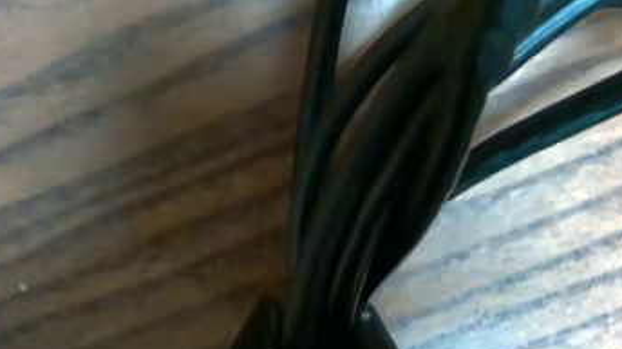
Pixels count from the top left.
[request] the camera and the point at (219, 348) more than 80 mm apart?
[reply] Yes
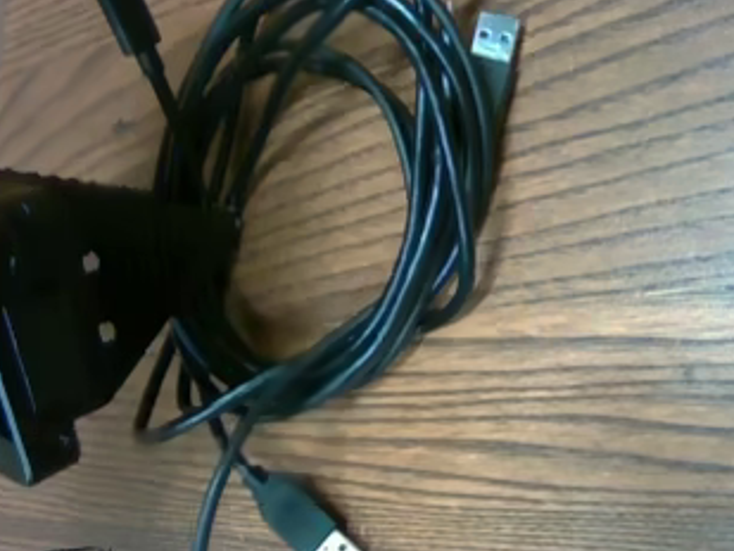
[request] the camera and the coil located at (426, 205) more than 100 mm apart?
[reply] Yes
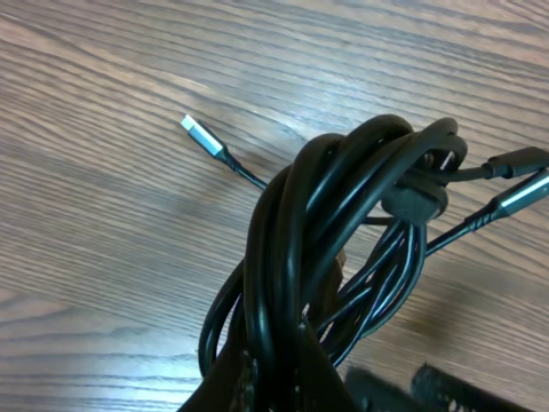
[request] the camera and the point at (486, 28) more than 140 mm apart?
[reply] Yes
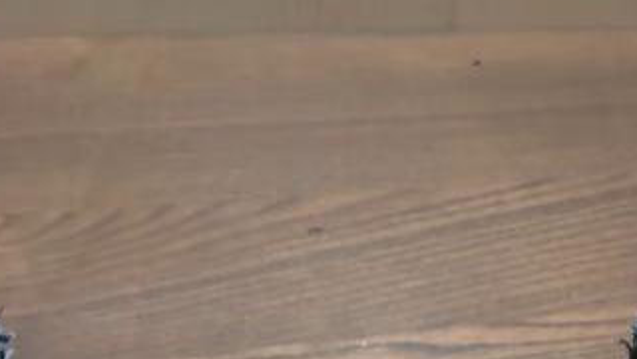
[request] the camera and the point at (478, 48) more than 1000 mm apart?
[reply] No
